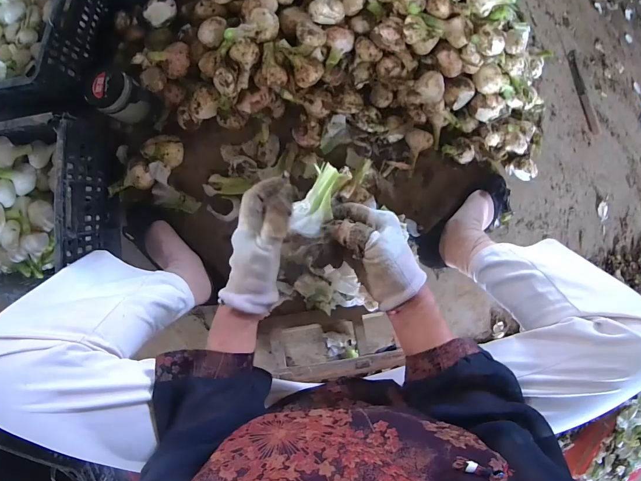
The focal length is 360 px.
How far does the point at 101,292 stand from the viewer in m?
0.407

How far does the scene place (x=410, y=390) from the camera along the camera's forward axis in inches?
14.79

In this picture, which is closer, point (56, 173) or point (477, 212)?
point (56, 173)

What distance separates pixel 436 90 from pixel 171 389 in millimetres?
579

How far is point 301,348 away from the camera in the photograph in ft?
2.319

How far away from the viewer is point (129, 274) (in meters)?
0.482

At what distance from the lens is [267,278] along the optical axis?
356 mm

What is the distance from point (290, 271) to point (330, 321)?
4.98 inches

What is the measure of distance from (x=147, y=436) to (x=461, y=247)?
0.538 metres

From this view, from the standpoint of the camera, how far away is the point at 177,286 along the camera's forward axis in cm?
51.6

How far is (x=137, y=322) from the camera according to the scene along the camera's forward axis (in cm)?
41.7

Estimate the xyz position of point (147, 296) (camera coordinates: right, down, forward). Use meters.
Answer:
(-0.240, 0.079, 0.457)

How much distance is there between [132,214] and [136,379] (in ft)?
1.297

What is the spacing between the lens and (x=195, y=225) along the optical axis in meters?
0.652

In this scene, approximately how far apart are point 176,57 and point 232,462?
58.1 centimetres

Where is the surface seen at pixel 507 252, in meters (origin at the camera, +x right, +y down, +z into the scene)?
(0.293, 0.018, 0.511)

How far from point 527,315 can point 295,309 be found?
0.419 m

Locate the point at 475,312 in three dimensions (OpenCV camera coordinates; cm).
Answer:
(33.7, 15.4, 72.1)

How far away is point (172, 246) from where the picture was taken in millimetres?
589
